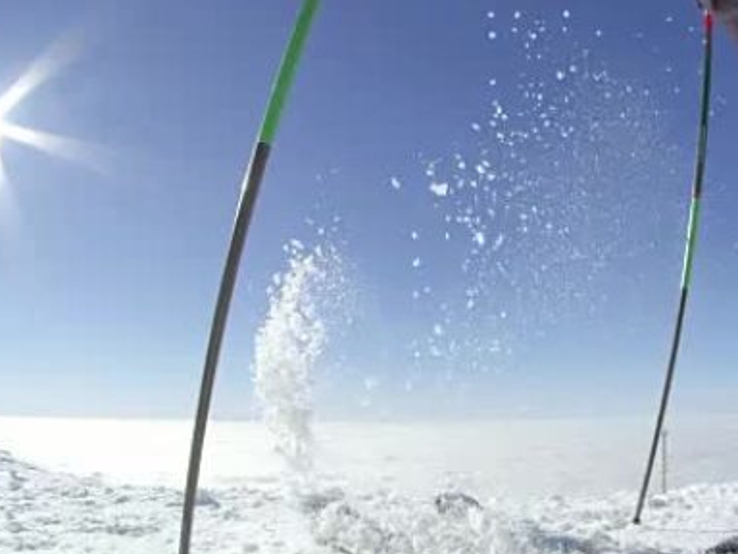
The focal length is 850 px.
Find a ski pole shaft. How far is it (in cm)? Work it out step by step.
Position in the image: (687, 251)
Edge pixels: (640, 520), (710, 12)
Apparent size = sqrt((710 - 640)^2 + (520 - 12)^2) = 513 px
Physical size ≈ 92.8 cm
Distance = focal length * physical size / apparent size = 850 * 92.8 / 513 = 153.8 cm
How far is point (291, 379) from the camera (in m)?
1.80
